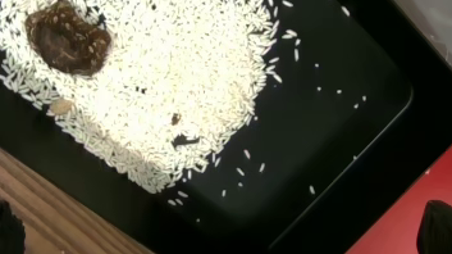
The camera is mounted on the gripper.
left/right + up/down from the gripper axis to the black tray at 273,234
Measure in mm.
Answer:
Right 36 mm; down 151 mm
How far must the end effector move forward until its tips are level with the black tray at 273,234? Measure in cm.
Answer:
Approximately 13.8 cm
